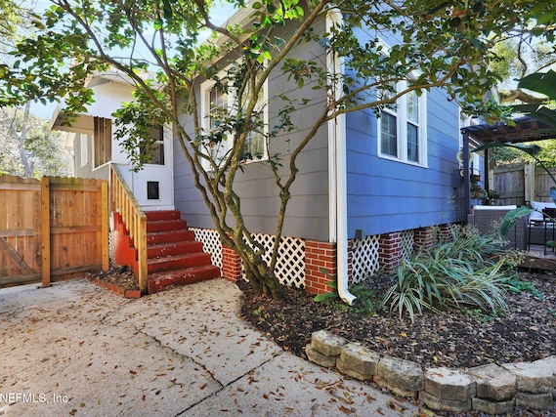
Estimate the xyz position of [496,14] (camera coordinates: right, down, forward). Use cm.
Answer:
(172, -153, 231)

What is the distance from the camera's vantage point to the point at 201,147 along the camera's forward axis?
5.80 meters

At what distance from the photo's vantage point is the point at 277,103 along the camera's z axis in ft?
14.7

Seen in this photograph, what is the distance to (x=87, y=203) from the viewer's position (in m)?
5.77

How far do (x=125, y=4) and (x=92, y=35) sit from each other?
56 centimetres

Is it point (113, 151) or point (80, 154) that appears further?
point (80, 154)

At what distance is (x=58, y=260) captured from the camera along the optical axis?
535 centimetres

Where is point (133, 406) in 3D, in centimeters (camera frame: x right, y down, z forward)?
(-103, 141, 204)

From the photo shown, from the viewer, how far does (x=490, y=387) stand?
206 cm

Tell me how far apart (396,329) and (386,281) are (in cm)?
162

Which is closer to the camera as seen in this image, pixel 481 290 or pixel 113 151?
pixel 481 290

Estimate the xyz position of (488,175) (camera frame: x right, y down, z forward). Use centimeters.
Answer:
(606, -96, 849)

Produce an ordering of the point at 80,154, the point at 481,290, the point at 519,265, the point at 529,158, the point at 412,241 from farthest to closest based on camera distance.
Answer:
the point at 529,158
the point at 80,154
the point at 412,241
the point at 519,265
the point at 481,290

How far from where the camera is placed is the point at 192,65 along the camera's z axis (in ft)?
14.5

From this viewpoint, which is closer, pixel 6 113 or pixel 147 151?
pixel 147 151

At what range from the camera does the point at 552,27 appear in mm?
3108

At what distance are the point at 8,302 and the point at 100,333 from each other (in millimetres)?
2330

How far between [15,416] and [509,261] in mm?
5955

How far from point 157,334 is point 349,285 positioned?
250cm

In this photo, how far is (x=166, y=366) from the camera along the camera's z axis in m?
2.54

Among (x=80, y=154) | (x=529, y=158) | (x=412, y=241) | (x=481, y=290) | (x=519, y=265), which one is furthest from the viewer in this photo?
(x=529, y=158)

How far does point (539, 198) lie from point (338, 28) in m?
9.02

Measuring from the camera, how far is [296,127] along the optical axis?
4.15 meters
